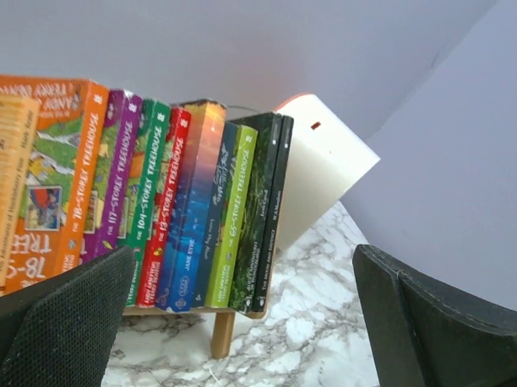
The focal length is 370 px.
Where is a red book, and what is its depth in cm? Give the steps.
Position in the image: (176, 137)
Edges: (143, 307), (182, 109)
Apparent size = sqrt((182 - 143)**2 + (307 - 109)**2) = 202 px
Physical size ~ 19.4 cm
Distance = focal length * physical size / apparent size = 370 * 19.4 / 202 = 35.5 cm
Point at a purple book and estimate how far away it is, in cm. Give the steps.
Position in the image: (122, 122)
Edges: (95, 174), (126, 180)
Apparent size = sqrt((126 - 95)**2 + (180 - 174)**2) = 32 px
Physical size ~ 2.7 cm
Distance = focal length * physical size / apparent size = 370 * 2.7 / 32 = 31.2 cm
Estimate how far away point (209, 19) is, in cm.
55.8
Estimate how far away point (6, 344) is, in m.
0.07
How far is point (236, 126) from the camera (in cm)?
39.1
